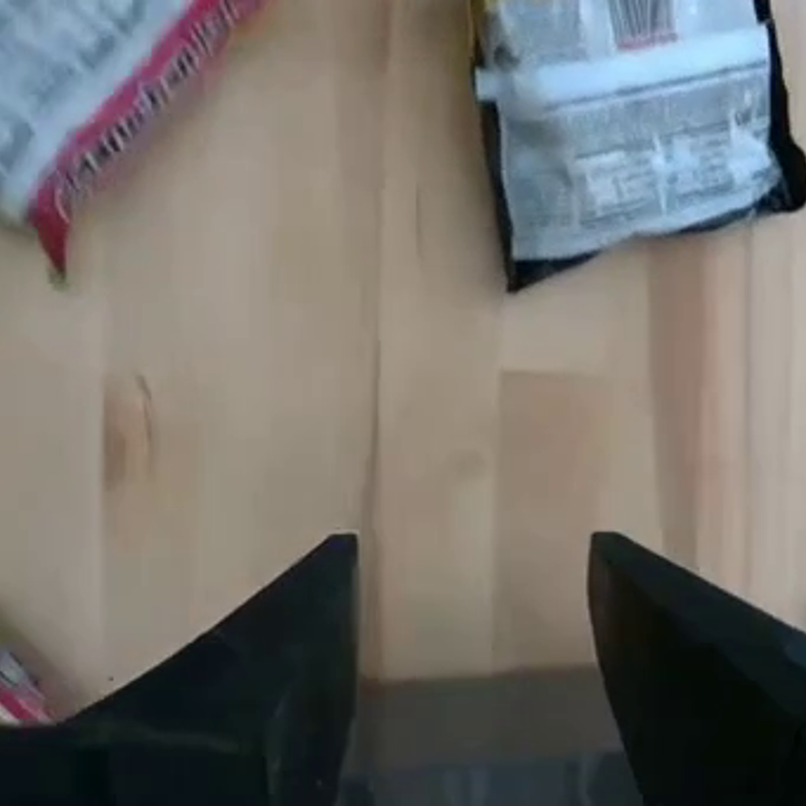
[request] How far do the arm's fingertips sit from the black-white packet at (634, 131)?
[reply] Something like 8.3in.
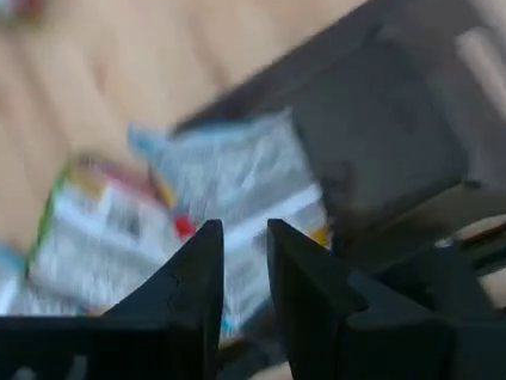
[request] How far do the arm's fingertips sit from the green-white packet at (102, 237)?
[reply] Something like 7.5in.
